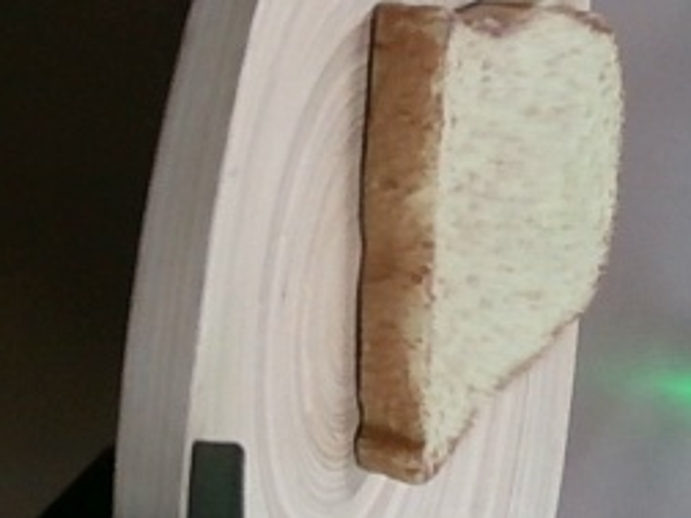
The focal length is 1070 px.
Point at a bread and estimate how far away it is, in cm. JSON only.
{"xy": [497, 91], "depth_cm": 25.0}
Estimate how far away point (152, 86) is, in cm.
24.6
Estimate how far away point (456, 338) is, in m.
0.25
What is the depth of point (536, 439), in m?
0.35
